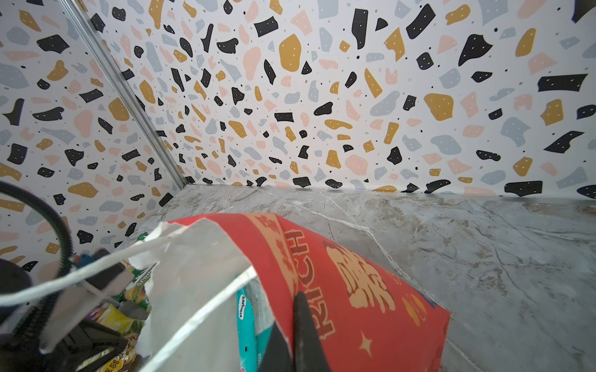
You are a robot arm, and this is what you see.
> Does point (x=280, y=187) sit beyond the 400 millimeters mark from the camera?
Yes
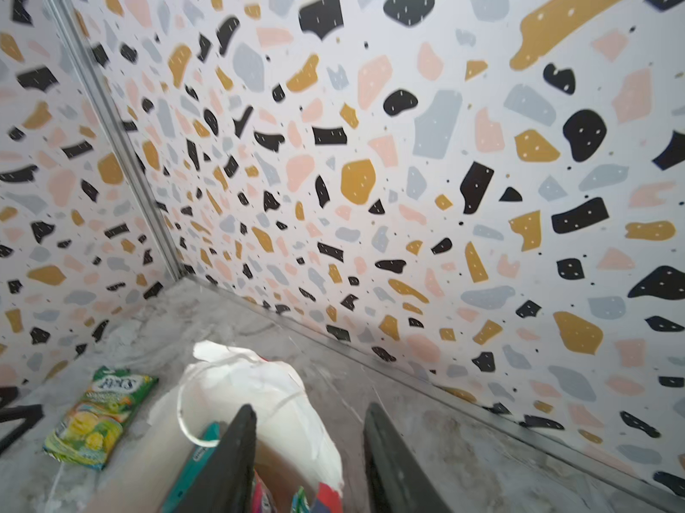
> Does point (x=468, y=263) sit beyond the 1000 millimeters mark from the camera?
No
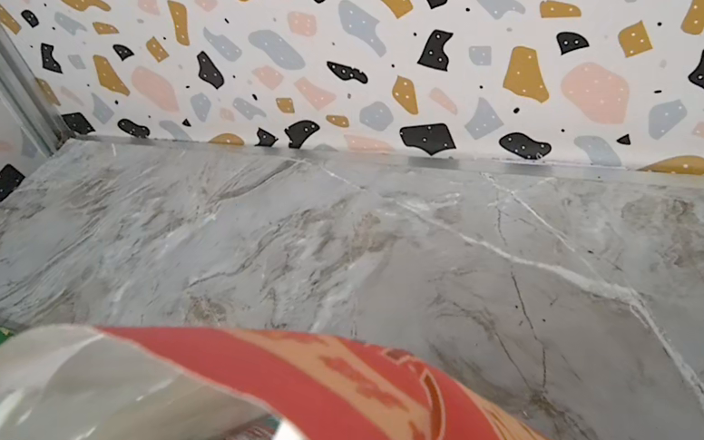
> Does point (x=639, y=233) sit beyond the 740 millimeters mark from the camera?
No
